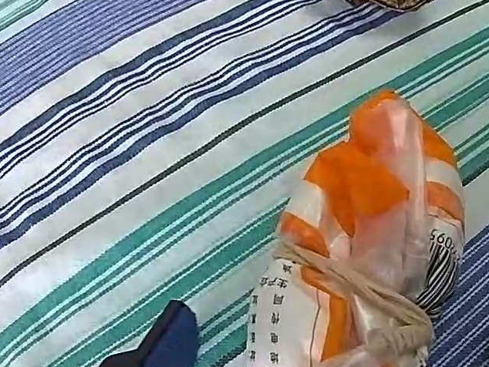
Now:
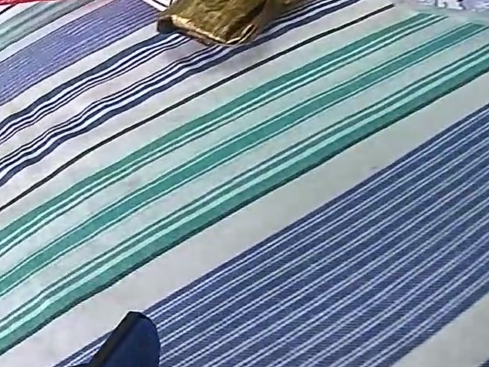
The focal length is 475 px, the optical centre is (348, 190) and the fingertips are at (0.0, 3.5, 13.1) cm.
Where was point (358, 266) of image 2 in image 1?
out of view
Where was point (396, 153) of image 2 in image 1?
out of view
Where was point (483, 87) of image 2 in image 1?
out of view
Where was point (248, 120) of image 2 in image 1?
[439, 91]
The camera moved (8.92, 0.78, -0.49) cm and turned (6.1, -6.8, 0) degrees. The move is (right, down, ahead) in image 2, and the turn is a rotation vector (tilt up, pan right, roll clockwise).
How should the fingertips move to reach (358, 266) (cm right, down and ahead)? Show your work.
In image 1: out of view, so can't triangulate
Depth ~ 13.3 cm
Right of the camera = (x - centre x) * depth / focal length = (358 - 348) * 13.3 / 475 = 0.3 cm
Down from the camera = (y - centre y) * depth / focal length = (266 - 190) * 13.3 / 475 = 2.1 cm
Offset = (right, down, depth) - fingertips = (0.3, 2.1, 13.3) - (0.0, 3.5, 13.1) = (0.3, -1.4, 0.2) cm
Would the fingertips close on that exact spot? maybe
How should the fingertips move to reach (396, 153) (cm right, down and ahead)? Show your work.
In image 1: out of view, so can't triangulate
Depth ~ 15.8 cm
Right of the camera = (x - centre x) * depth / focal length = (396 - 348) * 15.8 / 475 = 1.6 cm
Down from the camera = (y - centre y) * depth / focal length = (153 - 190) * 15.8 / 475 = -1.2 cm
Offset = (right, down, depth) - fingertips = (1.6, -1.2, 15.8) - (0.0, 3.5, 13.1) = (1.6, -4.7, 2.7) cm
Would the fingertips close on that exact spot? no
